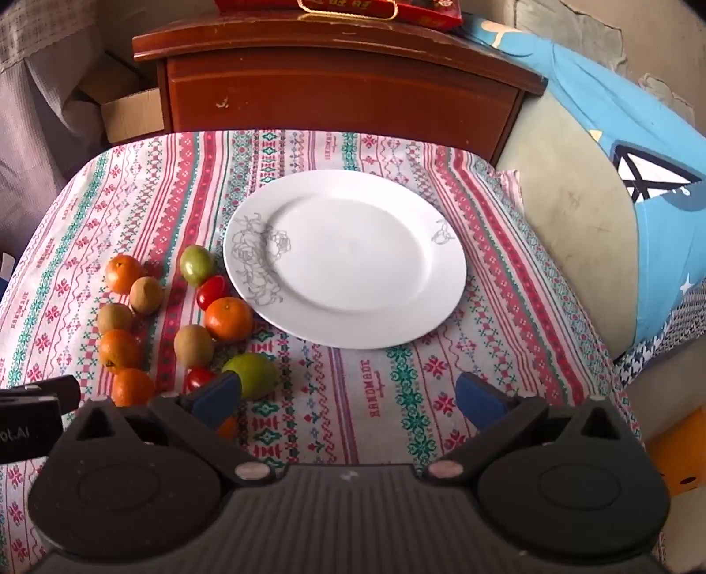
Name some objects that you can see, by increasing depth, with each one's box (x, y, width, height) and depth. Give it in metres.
- green fruit: [222, 353, 56, 47], 0.182 m
- red tomato: [185, 366, 31, 27], 0.185 m
- red tomato: [196, 275, 33, 36], 0.226 m
- green fruit: [179, 245, 36, 42], 0.227 m
- white plate: [224, 170, 242, 179], 0.274 m
- brown wooden cabinet: [133, 11, 412, 152], 0.277 m
- cardboard box: [101, 88, 63, 56], 0.365 m

